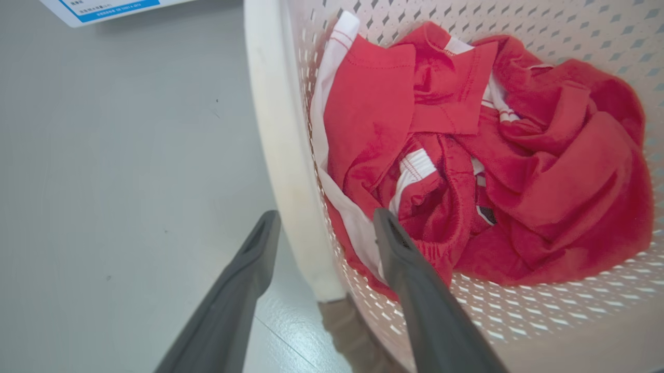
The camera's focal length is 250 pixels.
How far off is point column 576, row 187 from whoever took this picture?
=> 15.8 cm
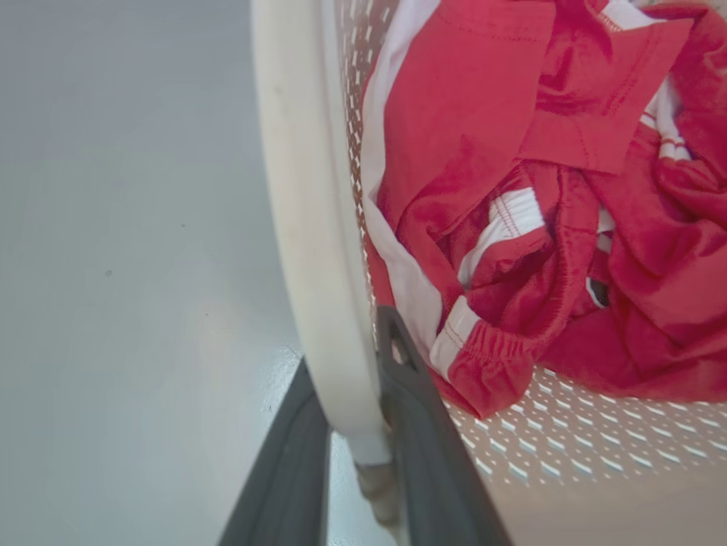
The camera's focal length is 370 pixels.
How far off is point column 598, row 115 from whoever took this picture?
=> 16.4 cm
